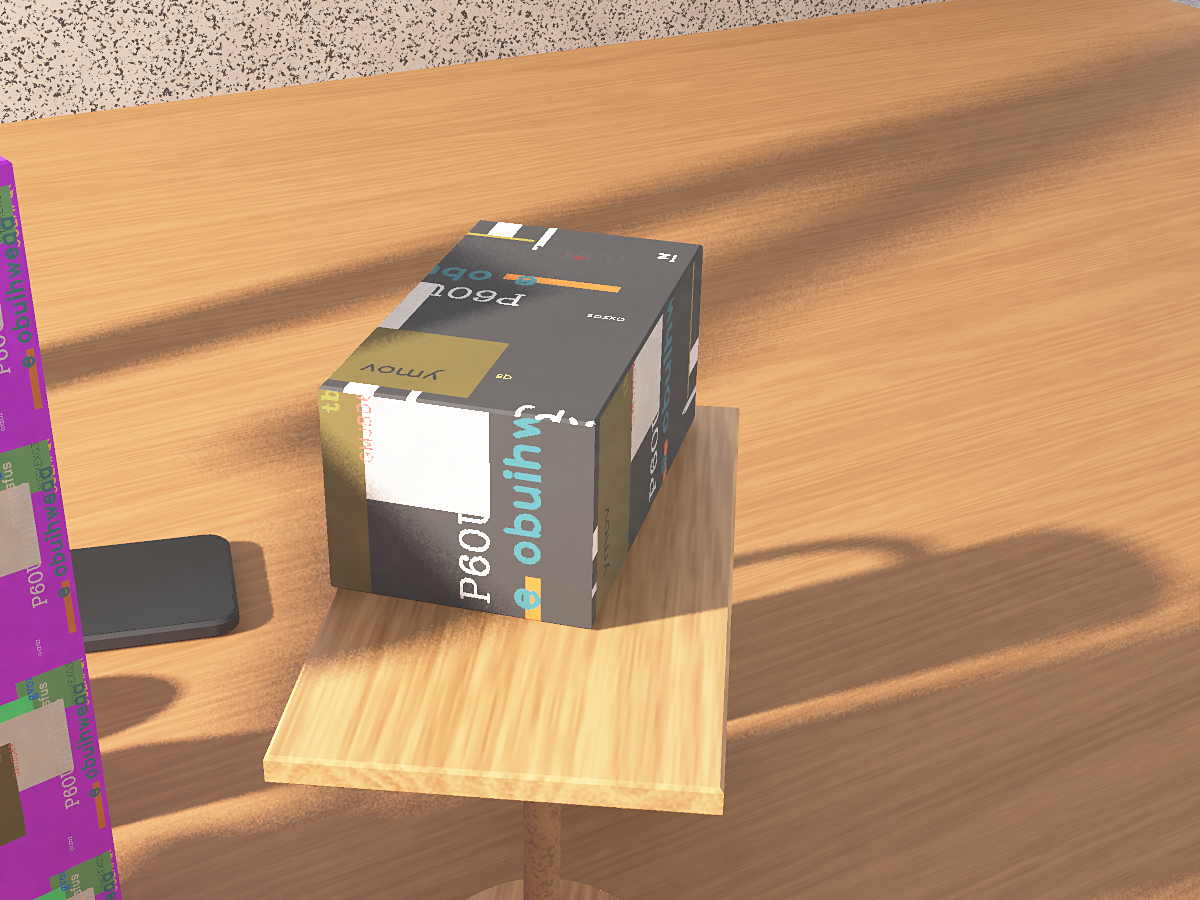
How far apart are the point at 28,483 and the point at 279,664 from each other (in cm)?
26.0

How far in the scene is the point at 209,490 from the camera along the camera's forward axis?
0.822 metres

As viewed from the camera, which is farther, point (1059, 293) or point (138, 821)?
point (1059, 293)

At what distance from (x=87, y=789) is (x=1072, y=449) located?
1.820 feet

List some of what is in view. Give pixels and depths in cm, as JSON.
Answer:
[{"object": "box", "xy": [513, 422], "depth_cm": 41.6}]

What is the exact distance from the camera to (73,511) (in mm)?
802

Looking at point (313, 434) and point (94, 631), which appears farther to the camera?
point (313, 434)

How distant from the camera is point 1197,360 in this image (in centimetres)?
97.6

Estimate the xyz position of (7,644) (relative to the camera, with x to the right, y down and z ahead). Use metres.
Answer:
(-0.161, 0.053, 0.462)

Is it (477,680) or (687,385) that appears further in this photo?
(687,385)

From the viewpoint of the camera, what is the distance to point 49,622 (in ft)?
1.537

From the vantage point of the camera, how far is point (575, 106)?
1400mm

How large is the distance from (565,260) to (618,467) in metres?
0.088

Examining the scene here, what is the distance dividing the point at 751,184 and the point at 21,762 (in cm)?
85.1

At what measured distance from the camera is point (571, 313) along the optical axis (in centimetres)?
47.0

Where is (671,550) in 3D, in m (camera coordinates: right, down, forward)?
(0.020, 0.028, 0.475)

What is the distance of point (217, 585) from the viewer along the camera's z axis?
732mm

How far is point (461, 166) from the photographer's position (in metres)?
1.259
